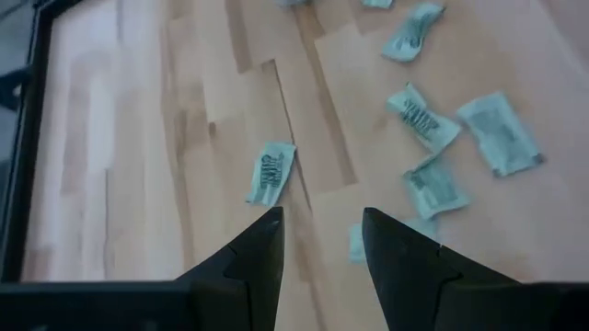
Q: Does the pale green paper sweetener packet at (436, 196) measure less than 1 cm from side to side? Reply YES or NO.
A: NO
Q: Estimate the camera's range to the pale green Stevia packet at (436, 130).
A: 22.7 cm
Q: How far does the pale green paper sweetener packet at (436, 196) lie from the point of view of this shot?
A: 21.5 cm
